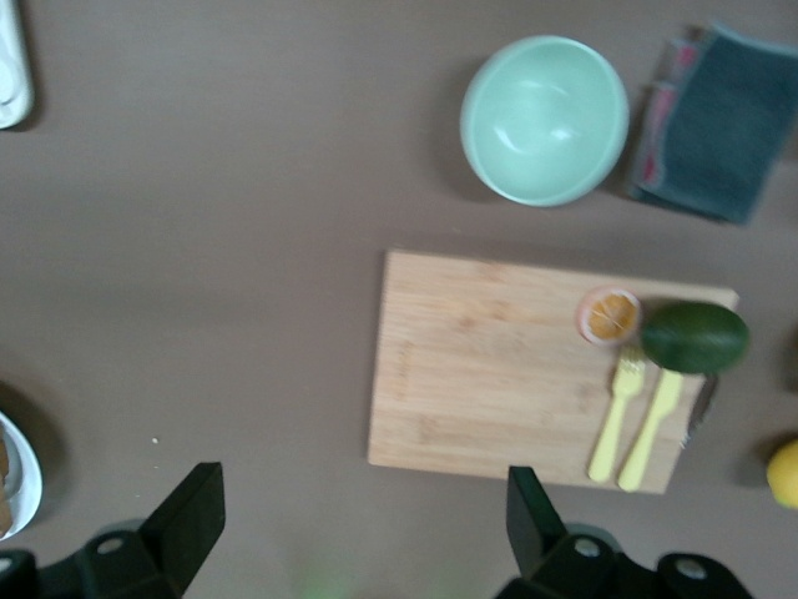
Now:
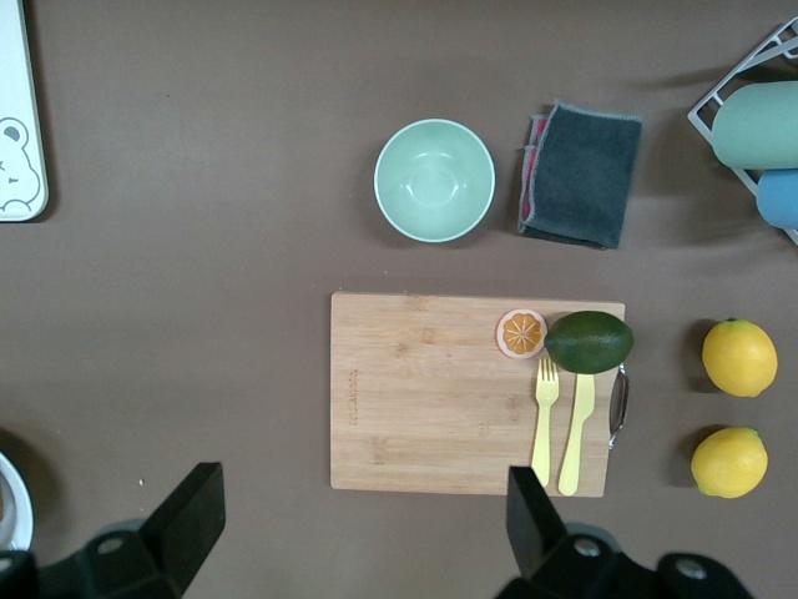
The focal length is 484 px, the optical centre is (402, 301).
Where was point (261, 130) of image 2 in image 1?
[313, 30]
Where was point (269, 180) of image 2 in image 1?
[321, 100]
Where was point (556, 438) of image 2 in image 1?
[626, 432]
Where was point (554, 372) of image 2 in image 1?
[638, 363]
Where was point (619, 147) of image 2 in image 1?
[781, 96]
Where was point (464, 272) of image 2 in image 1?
[551, 238]
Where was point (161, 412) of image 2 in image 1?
[178, 369]
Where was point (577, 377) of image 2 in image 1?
[664, 371]
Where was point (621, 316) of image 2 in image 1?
[732, 307]
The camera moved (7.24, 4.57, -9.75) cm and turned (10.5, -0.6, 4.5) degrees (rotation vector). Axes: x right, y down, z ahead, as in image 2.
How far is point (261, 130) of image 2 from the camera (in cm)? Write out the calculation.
Same point in image 1: (313, 30)
Lens distortion: small
With the camera's turn undone = (313, 30) rotated by (-10.5, 0.6, -4.5) degrees = (309, 144)
Disparity in x = 309 - 261 = 48 px
Pixels from centre = 309 - 402 = -93 px
Depth = (focal length * move right - pixels from centre * move ahead) / disparity = (484 * 7.24 - (-93) * (-9.75)) / 48 = (3504.16 - 906.75) / 48 = 2597.41 / 48 = 54.1 cm
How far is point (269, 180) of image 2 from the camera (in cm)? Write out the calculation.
Same point in image 1: (321, 100)
Lens distortion: small
With the camera's turn undone = (321, 100) rotated by (-10.5, 0.6, -4.5) degrees = (319, 204)
Disparity in x = 319 - 269 = 50 px
Pixels from centre = 319 - 402 = -83 px
Depth = (focal length * move right - pixels from centre * move ahead) / disparity = (484 * 7.24 - (-83) * (-9.75)) / 50 = (3504.16 - 809.25) / 50 = 2694.91 / 50 = 53.9 cm
